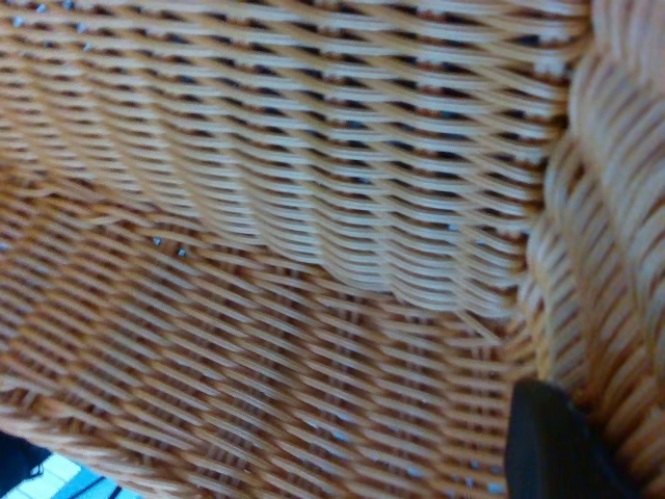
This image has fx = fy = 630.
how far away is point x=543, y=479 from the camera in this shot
9.0 cm.

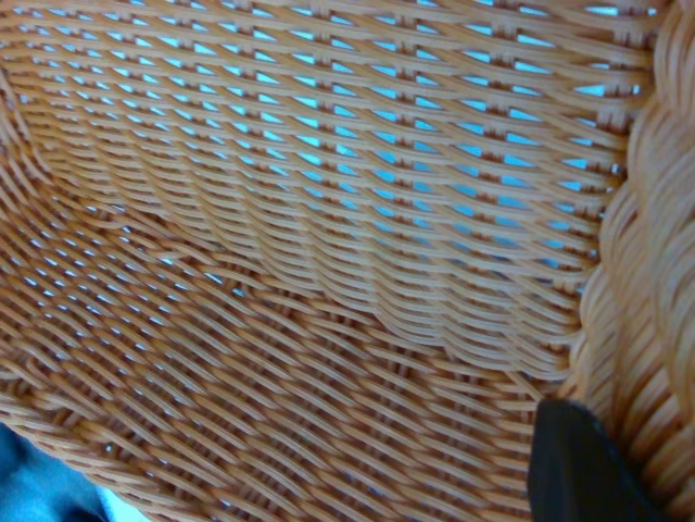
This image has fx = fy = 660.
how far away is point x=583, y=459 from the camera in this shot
10.0 cm.

